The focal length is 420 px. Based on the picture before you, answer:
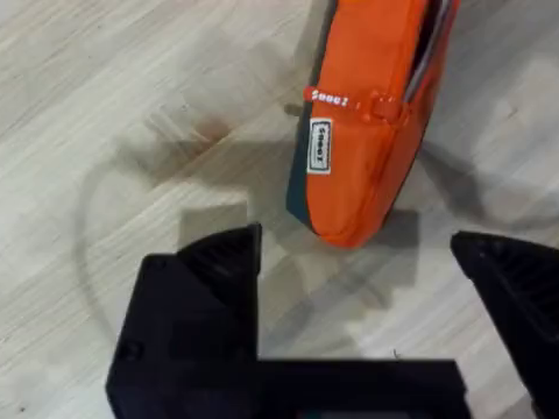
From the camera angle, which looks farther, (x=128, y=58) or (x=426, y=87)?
(x=128, y=58)

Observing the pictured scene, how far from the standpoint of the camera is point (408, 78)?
0.817 feet

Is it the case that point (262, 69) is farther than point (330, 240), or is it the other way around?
point (262, 69)

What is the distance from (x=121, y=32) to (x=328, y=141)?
18.0 cm

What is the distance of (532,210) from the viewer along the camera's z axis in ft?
1.193

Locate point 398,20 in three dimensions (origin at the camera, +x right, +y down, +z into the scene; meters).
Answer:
(0.070, -0.112, 0.255)

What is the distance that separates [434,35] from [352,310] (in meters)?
0.204

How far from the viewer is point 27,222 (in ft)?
0.996

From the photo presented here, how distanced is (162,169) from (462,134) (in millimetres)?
244

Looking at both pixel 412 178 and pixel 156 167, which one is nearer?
pixel 156 167

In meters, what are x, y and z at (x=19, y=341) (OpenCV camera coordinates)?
(-0.190, 0.096, 0.301)

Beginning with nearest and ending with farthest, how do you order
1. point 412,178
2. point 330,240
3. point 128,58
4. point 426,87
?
1. point 426,87
2. point 330,240
3. point 128,58
4. point 412,178

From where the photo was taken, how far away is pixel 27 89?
30.6 cm

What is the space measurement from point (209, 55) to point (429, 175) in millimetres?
199

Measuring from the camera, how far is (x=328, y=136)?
0.278m

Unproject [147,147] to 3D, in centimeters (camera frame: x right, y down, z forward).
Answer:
(-10.0, -4.7, 31.7)

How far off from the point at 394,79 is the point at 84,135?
0.221 m

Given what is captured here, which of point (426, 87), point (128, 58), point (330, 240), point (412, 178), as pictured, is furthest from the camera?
point (412, 178)

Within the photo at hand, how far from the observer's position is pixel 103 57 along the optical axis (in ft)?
1.031

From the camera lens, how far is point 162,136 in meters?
0.319

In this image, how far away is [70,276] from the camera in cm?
30.7

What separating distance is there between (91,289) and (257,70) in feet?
0.685

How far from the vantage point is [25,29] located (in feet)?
1.005
